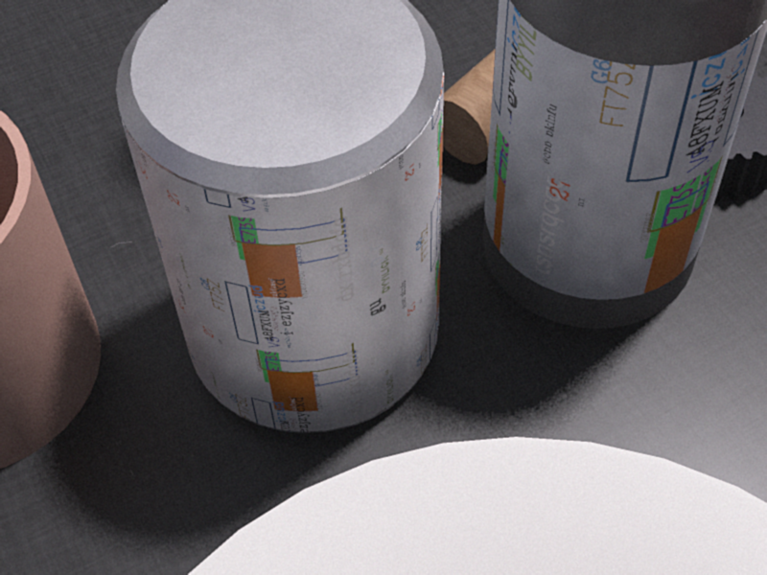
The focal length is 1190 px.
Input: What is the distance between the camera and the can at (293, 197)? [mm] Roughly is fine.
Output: The can at (293, 197) sits about 250 mm away.
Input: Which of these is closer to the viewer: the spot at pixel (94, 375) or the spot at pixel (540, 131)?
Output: The nearer one is the spot at pixel (540, 131).
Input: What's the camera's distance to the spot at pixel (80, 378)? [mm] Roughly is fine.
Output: I'd say 337 mm.
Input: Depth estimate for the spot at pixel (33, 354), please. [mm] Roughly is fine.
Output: It's 309 mm away.
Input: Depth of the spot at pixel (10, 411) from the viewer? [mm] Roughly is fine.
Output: Roughly 316 mm.
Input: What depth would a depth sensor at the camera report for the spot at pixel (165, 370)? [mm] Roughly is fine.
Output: Looks like 350 mm.
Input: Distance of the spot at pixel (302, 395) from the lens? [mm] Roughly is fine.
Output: Approximately 315 mm.
